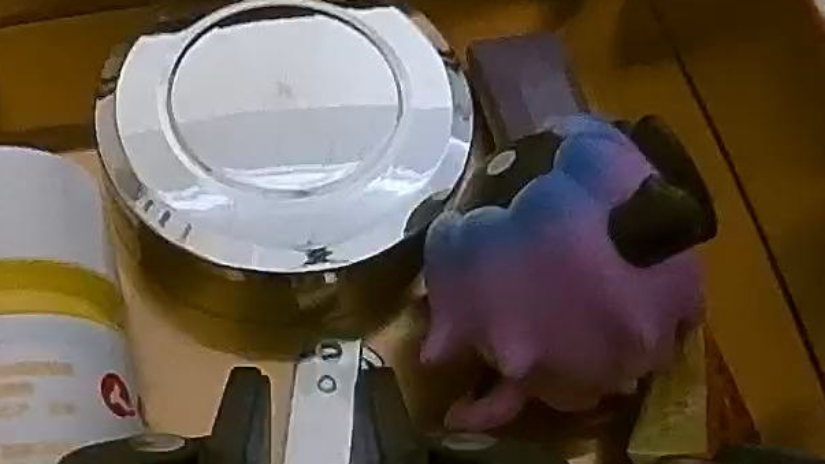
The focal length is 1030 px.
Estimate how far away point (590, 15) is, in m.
0.258
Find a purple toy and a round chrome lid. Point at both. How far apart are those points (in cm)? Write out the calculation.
Purple toy: pixel (568, 271), depth ≈ 15.5 cm
Round chrome lid: pixel (279, 134), depth ≈ 19.5 cm
Offset across the image ≈ 5.1 cm
Depth offset = 19.5 − 15.5 = 4.0 cm
Distance = √(offset across the image² + depth offset²) = √(5.1² + 4.0²) = 6.5 cm
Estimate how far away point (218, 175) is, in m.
0.189
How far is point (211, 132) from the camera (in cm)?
19.4
